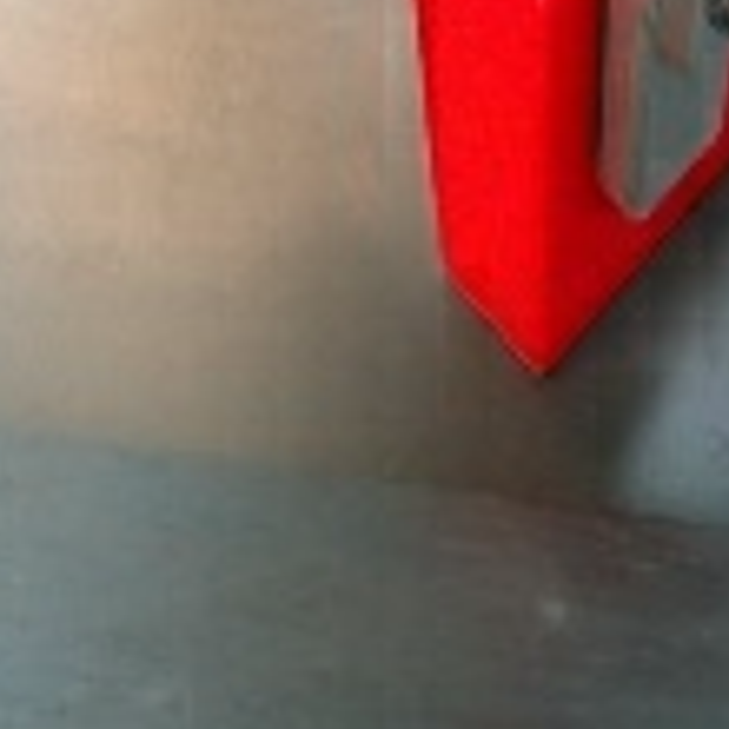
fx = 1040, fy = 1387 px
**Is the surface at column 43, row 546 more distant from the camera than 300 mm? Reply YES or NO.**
NO

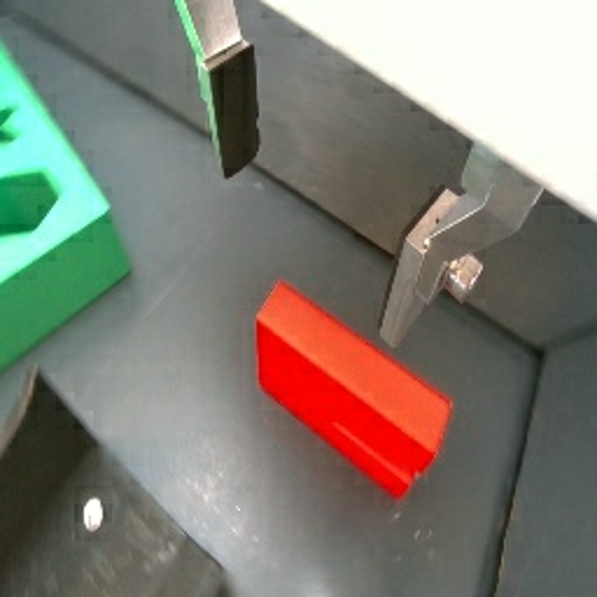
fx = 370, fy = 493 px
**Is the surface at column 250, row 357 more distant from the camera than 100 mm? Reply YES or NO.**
YES

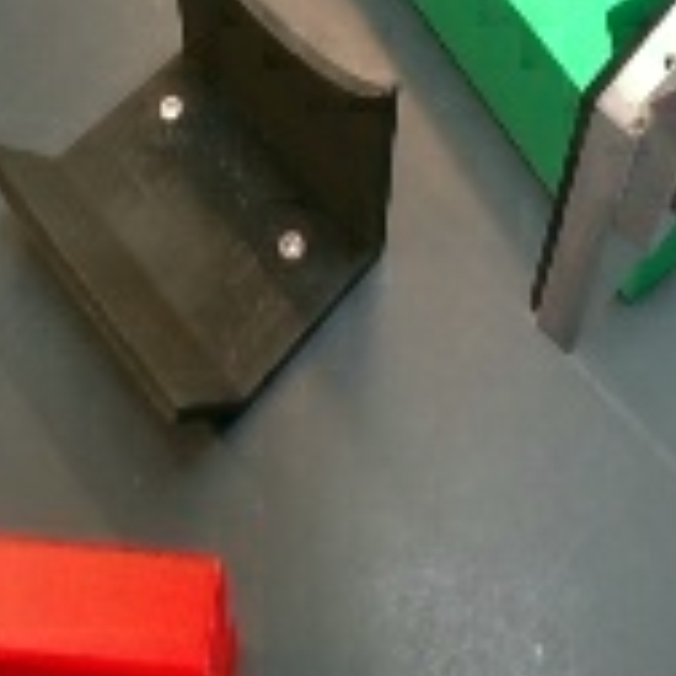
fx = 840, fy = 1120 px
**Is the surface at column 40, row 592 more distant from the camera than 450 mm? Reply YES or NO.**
NO

